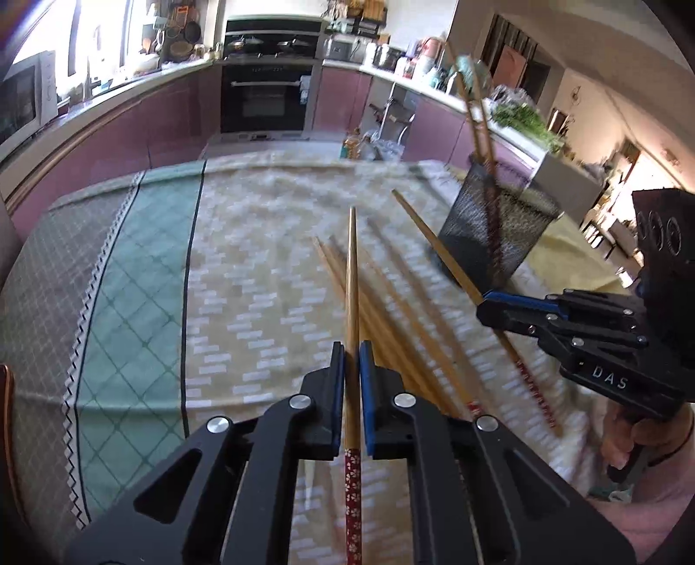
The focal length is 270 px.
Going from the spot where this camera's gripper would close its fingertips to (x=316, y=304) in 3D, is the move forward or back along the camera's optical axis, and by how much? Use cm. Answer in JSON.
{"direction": "forward", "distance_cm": 4.6}

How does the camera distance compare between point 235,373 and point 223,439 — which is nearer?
point 223,439

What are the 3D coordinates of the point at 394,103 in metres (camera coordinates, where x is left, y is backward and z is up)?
(-0.291, -1.454, 1.159)

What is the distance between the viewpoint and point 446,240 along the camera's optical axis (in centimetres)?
21.5

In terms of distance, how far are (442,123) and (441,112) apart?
5.9 cm

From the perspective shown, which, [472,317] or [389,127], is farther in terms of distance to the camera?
[389,127]

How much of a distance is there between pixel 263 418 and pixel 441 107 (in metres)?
1.345

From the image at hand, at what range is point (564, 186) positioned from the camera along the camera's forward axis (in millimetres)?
688

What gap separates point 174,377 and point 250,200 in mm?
176

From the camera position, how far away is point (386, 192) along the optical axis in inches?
11.55

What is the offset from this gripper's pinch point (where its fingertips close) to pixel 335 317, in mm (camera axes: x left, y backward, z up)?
(9, -42, 11)

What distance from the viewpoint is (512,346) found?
16.8 cm

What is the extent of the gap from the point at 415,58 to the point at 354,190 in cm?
189.6

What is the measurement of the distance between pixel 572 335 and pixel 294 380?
0.155 m

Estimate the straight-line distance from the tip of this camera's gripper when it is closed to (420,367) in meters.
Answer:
0.057

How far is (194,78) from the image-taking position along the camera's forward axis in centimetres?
113.7

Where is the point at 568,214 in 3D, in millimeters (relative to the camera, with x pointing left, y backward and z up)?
(-913, -814, 278)

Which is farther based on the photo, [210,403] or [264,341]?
[264,341]

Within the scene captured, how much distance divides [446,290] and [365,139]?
1765 millimetres

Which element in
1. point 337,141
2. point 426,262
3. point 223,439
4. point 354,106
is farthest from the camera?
point 337,141

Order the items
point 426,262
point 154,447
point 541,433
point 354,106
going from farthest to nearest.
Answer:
1. point 354,106
2. point 426,262
3. point 541,433
4. point 154,447

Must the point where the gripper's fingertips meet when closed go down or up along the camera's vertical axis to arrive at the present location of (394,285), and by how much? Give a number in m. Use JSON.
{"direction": "up", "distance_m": 0.031}

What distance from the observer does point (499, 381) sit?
15.9 centimetres

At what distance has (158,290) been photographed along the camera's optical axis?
15.3 centimetres

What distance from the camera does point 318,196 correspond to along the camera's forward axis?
0.259 m

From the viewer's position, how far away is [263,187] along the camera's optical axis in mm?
253

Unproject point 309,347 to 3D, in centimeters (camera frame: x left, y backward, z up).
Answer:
(2.4, -15.5, -4.0)
